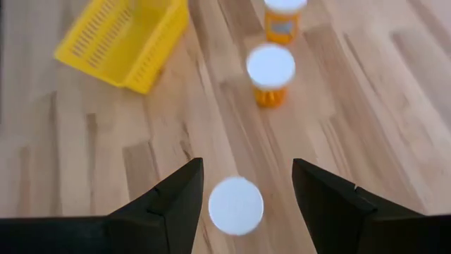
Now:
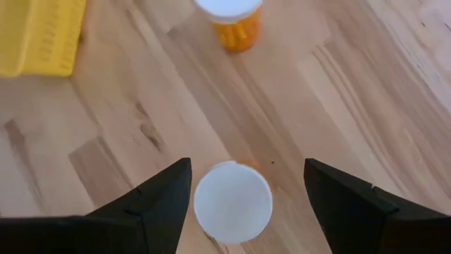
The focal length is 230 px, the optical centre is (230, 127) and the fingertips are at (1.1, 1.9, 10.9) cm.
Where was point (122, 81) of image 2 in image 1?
[178, 107]
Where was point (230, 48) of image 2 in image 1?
[261, 104]
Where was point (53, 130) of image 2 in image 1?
[119, 128]
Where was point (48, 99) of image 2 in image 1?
[123, 106]
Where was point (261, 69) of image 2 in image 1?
[280, 124]
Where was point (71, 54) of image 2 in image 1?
[151, 81]
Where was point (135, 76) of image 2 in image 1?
[188, 106]
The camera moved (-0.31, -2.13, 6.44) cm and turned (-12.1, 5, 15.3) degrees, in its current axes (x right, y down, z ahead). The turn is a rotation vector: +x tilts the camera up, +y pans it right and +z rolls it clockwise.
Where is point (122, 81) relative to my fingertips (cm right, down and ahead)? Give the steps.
Match in image 1: (178, 107)
Lens distortion: small
Corrected for the turn = (178, 107) rotated by (12.1, -5, -15.3) degrees = (144, 74)
Disparity in x = 144 - 122 = 22 px
Pixels from centre = 144 - 230 = -86 px
Depth = (focal length · move right - pixels from centre · move ahead) / disparity = (230 · (-0.31) - (-86) · 6.44) / 22 = (-71.3 - (-553.84)) / 22 = 482.54 / 22 = 21.9 cm
Right of the camera = (x - centre x) · depth / focal length = (122 - 230) · 21.9 / 230 = -10.3 cm
Down from the camera = (y - centre y) · depth / focal length = (81 - 127) · 21.9 / 230 = -4.4 cm
From the fingertips = (right, down, depth) - fingertips = (-10.3, -4.4, 21.9) - (1.1, 1.9, 10.9) = (-11.4, -6.3, 11.0) cm
Is that point where the fingertips would close? no
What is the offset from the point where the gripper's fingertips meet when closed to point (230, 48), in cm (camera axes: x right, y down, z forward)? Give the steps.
Match in image 1: (261, 104)
Lens distortion: small
Corrected for the turn = (261, 104) rotated by (12.1, -5, -15.3) degrees = (228, 49)
Disparity in x = 228 - 230 = -2 px, too small to triangulate
Depth by eye ≈ 19.4 cm
Right of the camera = (x - centre x) · depth / focal length = (230 - 230) · 19.4 / 230 = 0.0 cm
Down from the camera = (y - centre y) · depth / focal length = (48 - 127) · 19.4 / 230 = -6.7 cm
From the fingertips = (right, down, depth) - fingertips = (0.0, -6.7, 19.4) - (1.1, 1.9, 10.9) = (-1.1, -8.6, 8.5) cm
Is that point where the fingertips would close? no
